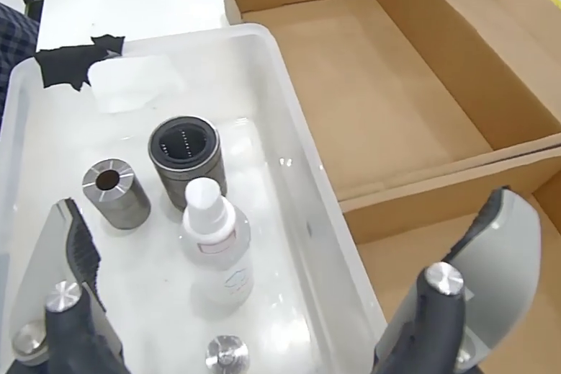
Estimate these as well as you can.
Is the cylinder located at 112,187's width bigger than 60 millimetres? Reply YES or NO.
NO
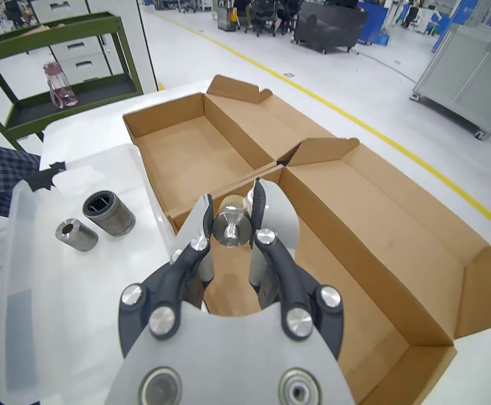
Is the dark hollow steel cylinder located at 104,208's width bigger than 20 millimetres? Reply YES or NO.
YES
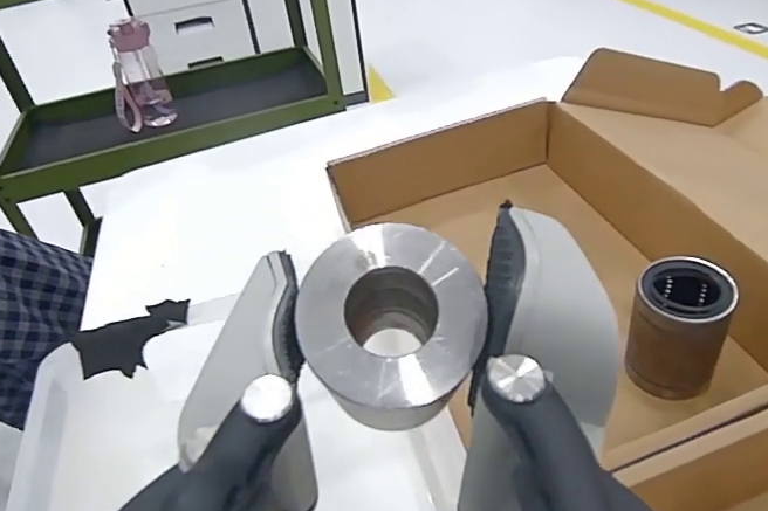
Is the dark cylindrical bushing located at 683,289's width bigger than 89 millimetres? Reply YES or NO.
NO
